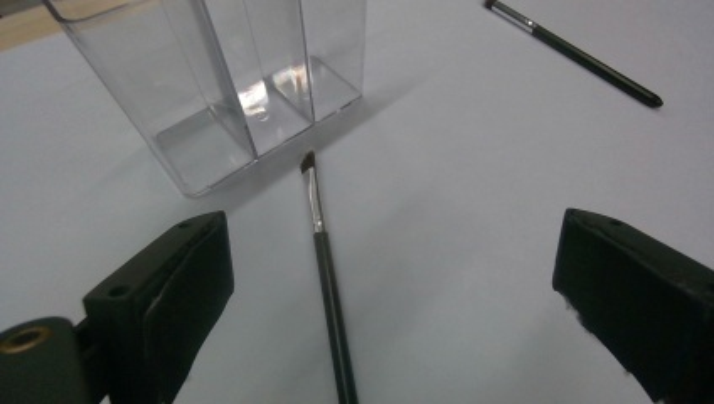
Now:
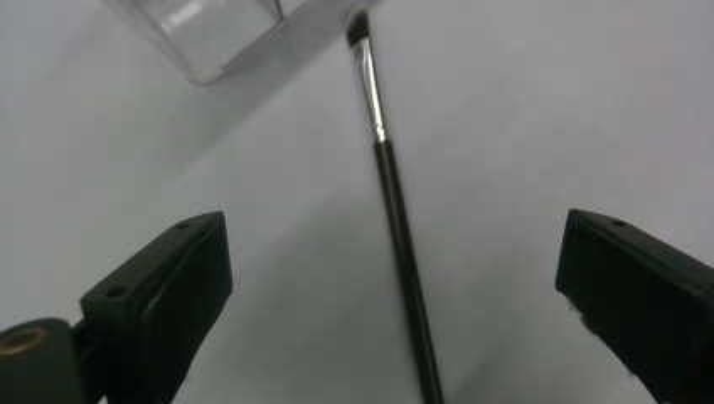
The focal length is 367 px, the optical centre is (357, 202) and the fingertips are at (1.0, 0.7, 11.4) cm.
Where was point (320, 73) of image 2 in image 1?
[279, 190]
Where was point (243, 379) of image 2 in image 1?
out of view
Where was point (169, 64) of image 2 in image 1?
[172, 185]
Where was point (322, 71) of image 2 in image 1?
[280, 189]
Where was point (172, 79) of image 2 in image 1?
[173, 194]
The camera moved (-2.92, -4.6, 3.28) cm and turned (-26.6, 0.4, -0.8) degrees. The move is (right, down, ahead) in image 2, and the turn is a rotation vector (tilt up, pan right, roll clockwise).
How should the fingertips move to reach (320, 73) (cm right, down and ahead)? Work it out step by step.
Same point in image 1: (279, 190)
Lens distortion: small
Corrected for the turn = (279, 190) rotated by (26.6, -0.4, 0.8) degrees = (267, 1)
Disparity in y = 1 - 73 = -72 px
Pixels from centre = 1 - 202 = -201 px
Depth = (focal length * move down - pixels from centre * move ahead) / disparity = (367 * (-4.6) - (-201) * 3.28) / (-72) = (-1688.2 - (-659.28)) / (-72) = -1028.92 / (-72) = 14.3 cm
Right of the camera = (x - centre x) * depth / focal length = (320 - 357) * 14.3 / 367 = -1.4 cm
Down from the camera = (y - centre y) * depth / focal length = (73 - 202) * 14.3 / 367 = -5.0 cm
Offset = (right, down, depth) - fingertips = (-1.4, -5.0, 14.3) - (1.0, 0.7, 11.4) = (-2.4, -5.7, 2.9) cm
If I closed now, would that point be between the fingertips? no
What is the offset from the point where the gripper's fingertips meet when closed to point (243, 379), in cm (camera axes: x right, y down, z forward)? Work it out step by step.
Same point in image 1: out of view, so can't triangulate
Depth ≈ 13.5 cm
Right of the camera = (x - centre x) * depth / focal length = (243 - 357) * 13.5 / 367 = -4.2 cm
Down from the camera = (y - centre y) * depth / focal length = (379 - 202) * 13.5 / 367 = 6.5 cm
Offset = (right, down, depth) - fingertips = (-4.2, 6.5, 13.5) - (1.0, 0.7, 11.4) = (-5.2, 5.8, 2.1) cm
If I closed now, would that point be between the fingertips? no
